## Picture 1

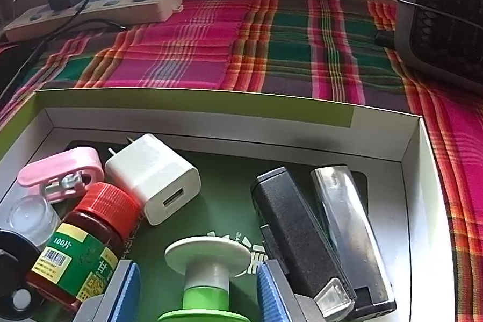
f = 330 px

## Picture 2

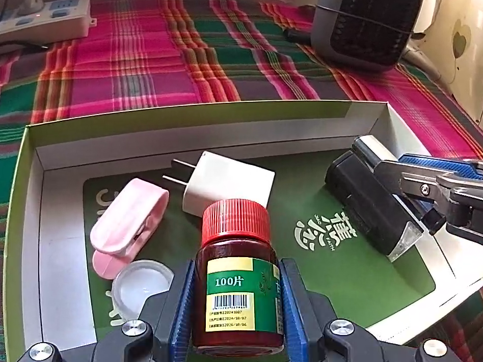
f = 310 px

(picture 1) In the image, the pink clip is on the left.
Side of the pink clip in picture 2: left.
